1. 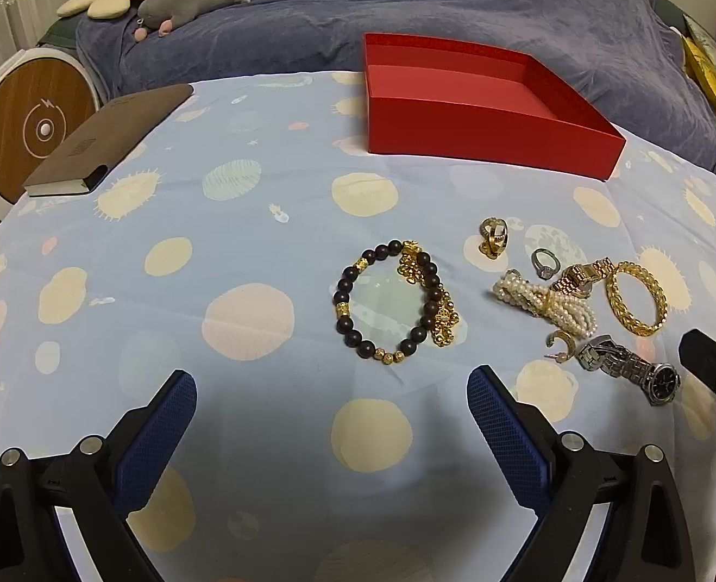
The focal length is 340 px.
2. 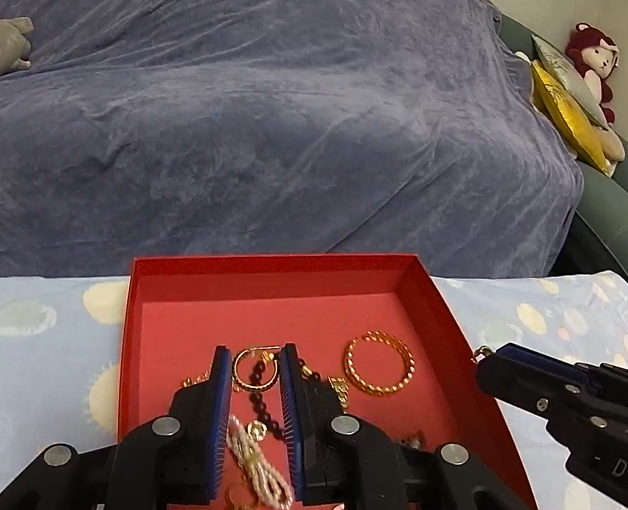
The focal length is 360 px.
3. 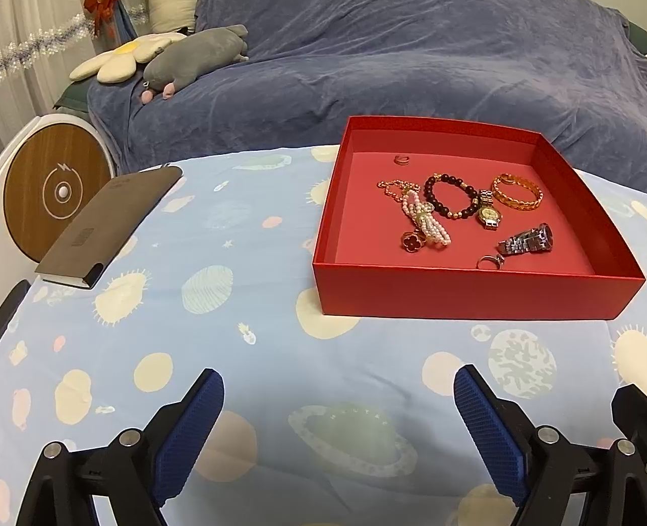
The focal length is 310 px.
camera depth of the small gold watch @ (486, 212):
25.5 cm
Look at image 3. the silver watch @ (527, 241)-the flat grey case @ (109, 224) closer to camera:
the silver watch
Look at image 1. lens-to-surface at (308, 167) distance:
23.9 cm
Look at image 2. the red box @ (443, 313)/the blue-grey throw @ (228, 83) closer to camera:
the red box
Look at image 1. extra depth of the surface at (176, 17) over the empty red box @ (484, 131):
42.0 cm
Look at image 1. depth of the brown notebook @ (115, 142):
25.7 cm
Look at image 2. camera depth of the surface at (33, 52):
71.6 cm
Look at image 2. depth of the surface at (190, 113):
60.7 cm
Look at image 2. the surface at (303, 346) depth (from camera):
27.4 cm
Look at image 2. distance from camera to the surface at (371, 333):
29.2 cm
